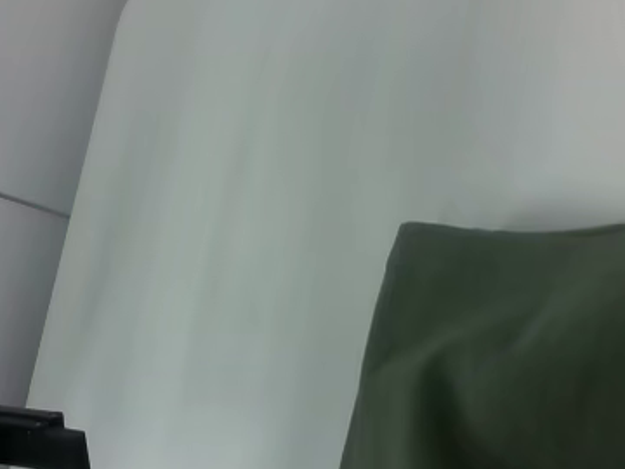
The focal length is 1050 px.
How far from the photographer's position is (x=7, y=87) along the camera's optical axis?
1.006 meters

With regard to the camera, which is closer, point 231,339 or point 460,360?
point 460,360

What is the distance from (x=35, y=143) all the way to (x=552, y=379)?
76.7 cm

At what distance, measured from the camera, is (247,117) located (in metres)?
0.682

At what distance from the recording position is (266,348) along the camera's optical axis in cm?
57.1

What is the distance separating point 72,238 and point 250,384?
420 mm

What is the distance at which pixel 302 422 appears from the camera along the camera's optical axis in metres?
0.517

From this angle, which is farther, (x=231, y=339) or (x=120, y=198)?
(x=120, y=198)

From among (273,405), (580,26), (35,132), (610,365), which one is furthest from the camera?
(35,132)

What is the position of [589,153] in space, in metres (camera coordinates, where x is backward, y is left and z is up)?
(-0.403, -0.102, 0.029)

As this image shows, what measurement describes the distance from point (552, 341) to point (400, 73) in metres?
0.216

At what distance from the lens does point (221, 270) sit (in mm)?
651

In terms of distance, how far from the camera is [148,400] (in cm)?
69.1

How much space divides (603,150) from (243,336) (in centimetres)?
26.2

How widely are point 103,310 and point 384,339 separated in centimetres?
43.4

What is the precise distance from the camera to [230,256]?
2.113ft

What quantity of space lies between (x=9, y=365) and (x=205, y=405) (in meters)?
0.456

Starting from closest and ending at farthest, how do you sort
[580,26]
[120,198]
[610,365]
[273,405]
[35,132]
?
1. [610,365]
2. [580,26]
3. [273,405]
4. [120,198]
5. [35,132]

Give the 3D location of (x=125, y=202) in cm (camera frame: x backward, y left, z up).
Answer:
(-84.1, 15.0, 2.6)

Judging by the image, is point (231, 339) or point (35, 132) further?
point (35, 132)

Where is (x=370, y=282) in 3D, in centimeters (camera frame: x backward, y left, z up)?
(-50.3, -2.8, -2.3)

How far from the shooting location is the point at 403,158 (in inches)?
20.06

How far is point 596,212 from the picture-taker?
39.1 cm
